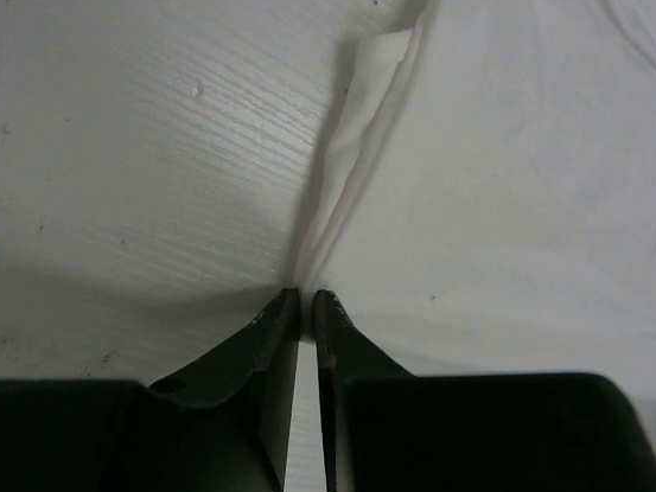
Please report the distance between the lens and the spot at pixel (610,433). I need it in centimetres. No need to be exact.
Estimated at 3 cm.
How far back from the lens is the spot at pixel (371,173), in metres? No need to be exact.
I'd say 0.16 m.
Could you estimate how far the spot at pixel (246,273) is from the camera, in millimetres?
145 mm.
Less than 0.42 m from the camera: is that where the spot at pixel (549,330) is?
yes
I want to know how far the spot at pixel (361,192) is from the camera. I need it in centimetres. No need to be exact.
That's 16 cm.
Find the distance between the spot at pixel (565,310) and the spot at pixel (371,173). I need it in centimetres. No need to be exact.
My estimate is 14 cm.
